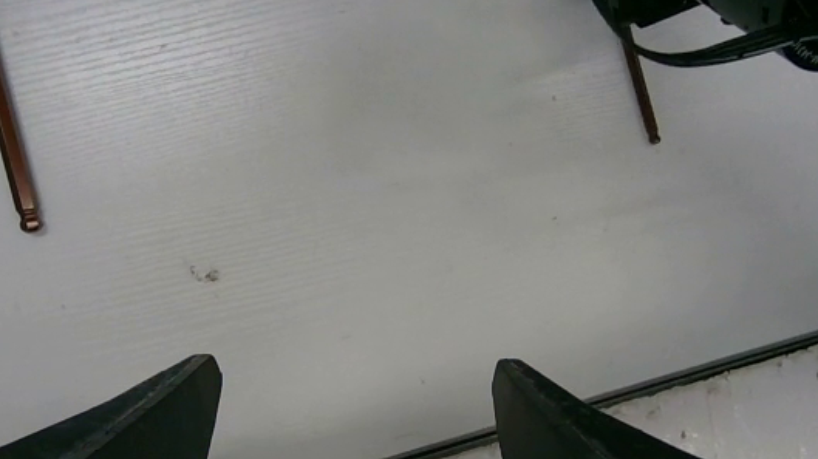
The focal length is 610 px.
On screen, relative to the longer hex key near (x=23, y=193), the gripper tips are lower.
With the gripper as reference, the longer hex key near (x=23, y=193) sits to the left.
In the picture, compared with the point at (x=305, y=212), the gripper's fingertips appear lower.
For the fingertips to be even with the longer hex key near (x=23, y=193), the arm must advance 168 mm.
